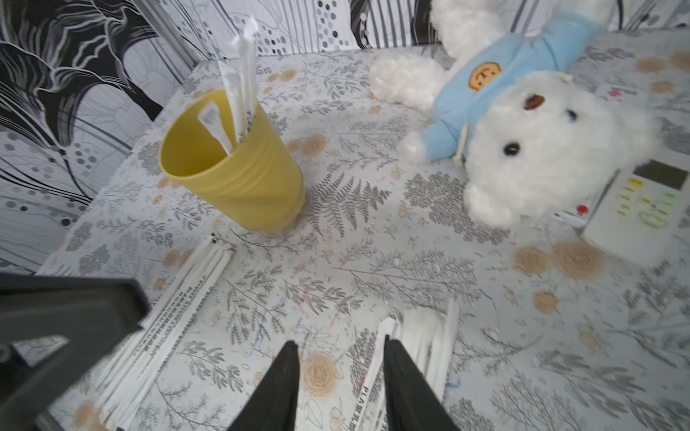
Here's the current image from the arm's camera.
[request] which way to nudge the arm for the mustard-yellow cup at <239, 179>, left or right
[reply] left
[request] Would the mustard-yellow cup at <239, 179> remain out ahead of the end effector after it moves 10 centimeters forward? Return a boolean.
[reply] True
